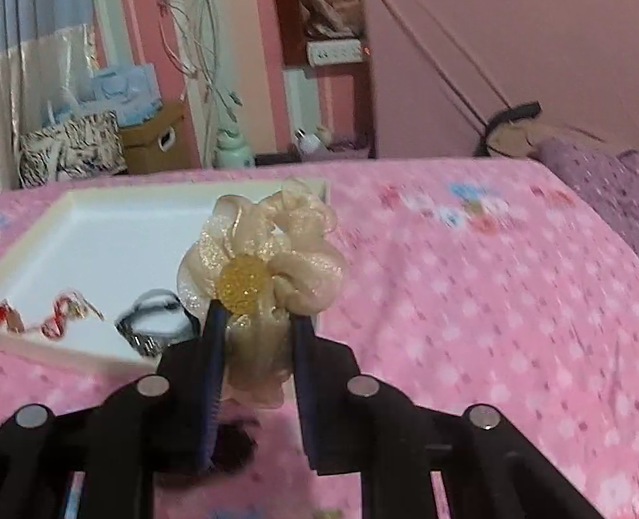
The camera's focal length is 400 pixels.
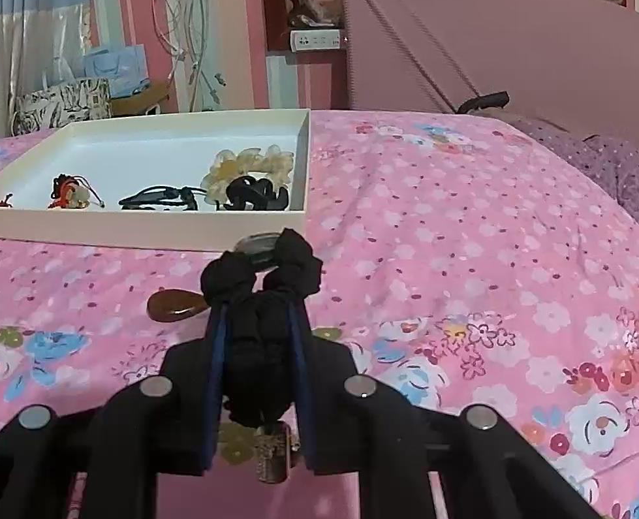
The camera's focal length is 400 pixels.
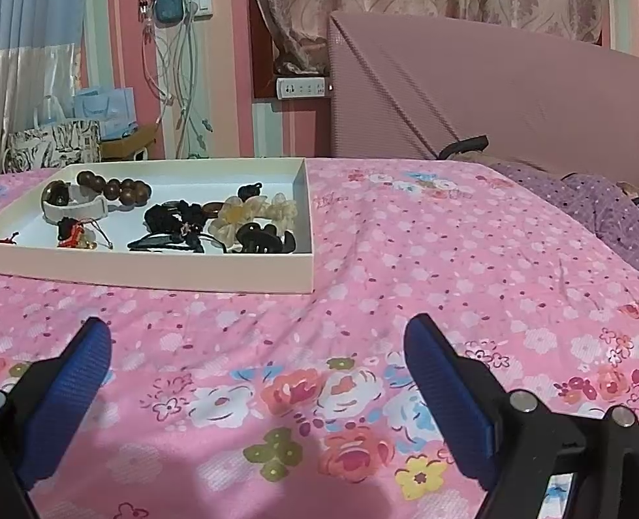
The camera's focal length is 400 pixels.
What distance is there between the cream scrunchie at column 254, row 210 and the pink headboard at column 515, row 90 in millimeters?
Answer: Approx. 1095 mm
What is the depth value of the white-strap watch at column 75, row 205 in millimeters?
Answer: Approx. 385 mm
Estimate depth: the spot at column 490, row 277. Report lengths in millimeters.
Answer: Approx. 312 mm
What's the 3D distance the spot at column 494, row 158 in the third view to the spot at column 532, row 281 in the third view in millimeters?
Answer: Approx. 883 mm
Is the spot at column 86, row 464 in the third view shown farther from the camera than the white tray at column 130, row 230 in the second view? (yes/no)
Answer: No
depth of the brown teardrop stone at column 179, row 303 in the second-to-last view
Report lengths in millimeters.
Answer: Approx. 228 mm
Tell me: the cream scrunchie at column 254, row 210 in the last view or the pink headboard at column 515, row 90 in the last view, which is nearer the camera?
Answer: The cream scrunchie
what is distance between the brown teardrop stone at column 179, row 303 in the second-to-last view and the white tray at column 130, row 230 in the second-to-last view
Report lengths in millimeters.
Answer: Approx. 83 mm
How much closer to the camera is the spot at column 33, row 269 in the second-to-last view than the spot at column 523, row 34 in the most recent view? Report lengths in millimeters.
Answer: 795 mm
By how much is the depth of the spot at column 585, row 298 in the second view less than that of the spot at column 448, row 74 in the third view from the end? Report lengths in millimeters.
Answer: 670 mm
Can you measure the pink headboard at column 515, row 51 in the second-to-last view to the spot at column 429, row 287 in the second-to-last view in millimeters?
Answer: Approx. 1071 mm
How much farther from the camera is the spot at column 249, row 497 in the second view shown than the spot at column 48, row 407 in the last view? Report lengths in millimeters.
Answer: 70 mm
